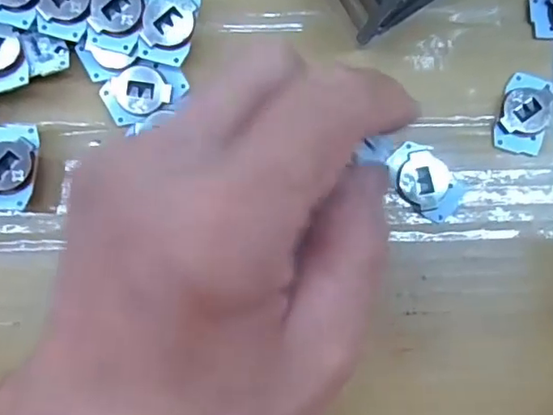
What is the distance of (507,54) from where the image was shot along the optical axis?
208 millimetres

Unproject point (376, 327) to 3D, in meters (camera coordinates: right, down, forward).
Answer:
(0.035, 0.042, 0.201)

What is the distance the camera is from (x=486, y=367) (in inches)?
8.04

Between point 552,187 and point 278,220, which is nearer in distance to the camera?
point 278,220

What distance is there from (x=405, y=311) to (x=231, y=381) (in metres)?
0.097

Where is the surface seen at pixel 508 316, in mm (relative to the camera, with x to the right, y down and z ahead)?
(84, 39, 205)

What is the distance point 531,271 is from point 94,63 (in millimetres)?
175

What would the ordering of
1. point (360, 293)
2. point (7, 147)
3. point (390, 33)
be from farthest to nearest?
1. point (390, 33)
2. point (7, 147)
3. point (360, 293)

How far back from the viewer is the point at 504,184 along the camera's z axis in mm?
205

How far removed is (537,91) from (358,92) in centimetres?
9.8

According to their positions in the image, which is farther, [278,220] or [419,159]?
[419,159]

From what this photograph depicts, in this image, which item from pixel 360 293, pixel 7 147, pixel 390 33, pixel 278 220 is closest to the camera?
pixel 278 220

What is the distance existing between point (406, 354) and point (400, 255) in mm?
35

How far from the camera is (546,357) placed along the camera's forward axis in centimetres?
20.4

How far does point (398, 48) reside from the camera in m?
0.208

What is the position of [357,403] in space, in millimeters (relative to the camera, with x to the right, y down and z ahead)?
(28, 67, 197)

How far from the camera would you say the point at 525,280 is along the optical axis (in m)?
0.205

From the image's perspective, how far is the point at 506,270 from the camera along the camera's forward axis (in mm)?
205

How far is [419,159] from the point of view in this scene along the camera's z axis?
201mm

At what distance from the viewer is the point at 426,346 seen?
203 millimetres

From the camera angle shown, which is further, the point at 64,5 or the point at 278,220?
the point at 64,5

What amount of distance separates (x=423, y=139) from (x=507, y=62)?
0.147 feet

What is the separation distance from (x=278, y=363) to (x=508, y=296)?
11.3 cm
